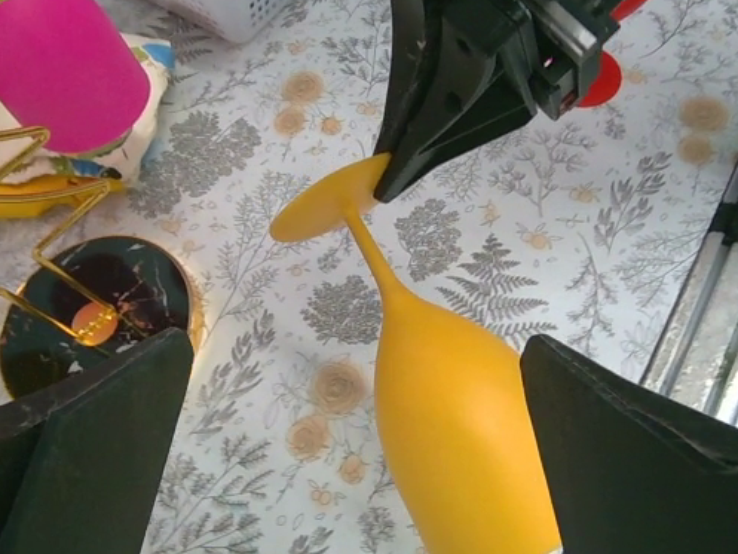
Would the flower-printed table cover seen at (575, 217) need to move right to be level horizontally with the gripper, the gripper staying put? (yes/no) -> No
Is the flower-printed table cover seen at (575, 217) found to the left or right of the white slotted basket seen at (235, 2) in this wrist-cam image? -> Right
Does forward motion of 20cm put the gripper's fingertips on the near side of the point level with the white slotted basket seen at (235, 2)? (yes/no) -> Yes
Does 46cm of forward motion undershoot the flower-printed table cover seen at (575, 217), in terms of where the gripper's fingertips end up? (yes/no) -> No
